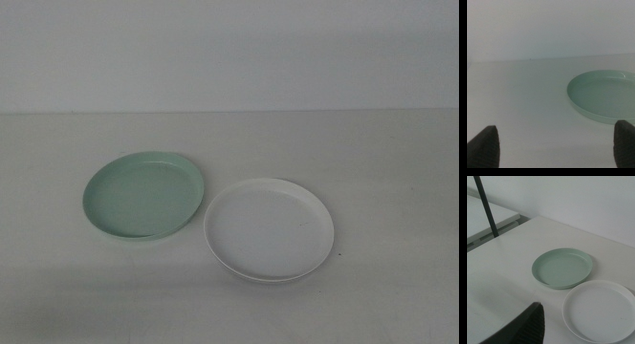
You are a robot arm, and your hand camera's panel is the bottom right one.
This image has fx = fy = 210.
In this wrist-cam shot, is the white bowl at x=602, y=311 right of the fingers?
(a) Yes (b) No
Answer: (a)
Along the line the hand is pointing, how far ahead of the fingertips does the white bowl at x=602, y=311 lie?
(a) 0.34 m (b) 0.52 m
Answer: (a)
